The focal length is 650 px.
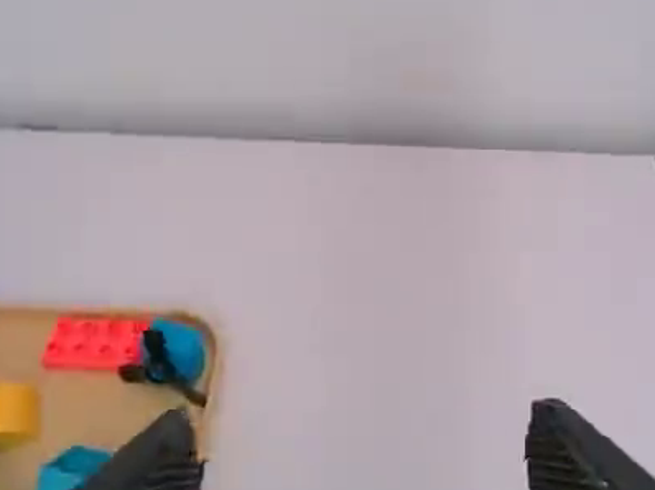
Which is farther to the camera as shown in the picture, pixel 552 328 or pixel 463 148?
pixel 463 148

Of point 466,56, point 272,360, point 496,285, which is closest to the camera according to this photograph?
point 272,360

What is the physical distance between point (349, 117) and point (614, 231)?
0.237 metres

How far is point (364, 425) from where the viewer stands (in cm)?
38.3

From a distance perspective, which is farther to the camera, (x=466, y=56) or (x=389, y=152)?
(x=389, y=152)

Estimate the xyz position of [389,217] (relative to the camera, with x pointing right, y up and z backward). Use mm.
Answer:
(47, 21, -489)

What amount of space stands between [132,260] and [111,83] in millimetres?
181

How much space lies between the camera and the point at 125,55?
537mm

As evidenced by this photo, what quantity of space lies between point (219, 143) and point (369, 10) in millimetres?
170

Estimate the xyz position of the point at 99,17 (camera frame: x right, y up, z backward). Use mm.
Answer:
(-183, 183, -513)

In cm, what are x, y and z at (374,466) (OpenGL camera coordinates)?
(2.7, -12.3, -36.6)

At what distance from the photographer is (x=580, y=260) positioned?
455mm

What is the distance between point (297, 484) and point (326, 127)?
1.030ft

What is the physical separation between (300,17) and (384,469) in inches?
13.16

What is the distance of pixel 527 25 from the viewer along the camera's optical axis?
478 millimetres

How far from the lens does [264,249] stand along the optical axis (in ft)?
1.553

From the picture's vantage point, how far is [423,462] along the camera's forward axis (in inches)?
14.42

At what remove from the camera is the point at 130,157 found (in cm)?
54.5

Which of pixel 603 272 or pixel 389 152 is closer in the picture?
pixel 603 272

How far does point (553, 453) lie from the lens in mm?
84

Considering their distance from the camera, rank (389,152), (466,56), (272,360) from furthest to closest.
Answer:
(389,152) → (466,56) → (272,360)

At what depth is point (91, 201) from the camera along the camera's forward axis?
0.513 metres

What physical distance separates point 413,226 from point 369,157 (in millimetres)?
85
